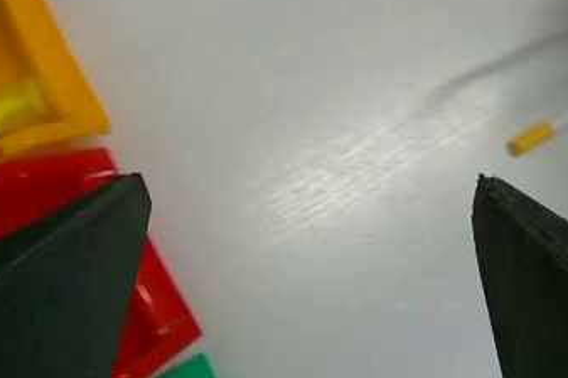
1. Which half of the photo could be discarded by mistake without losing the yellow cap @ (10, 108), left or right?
right
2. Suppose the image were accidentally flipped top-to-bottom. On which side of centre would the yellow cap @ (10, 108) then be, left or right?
left
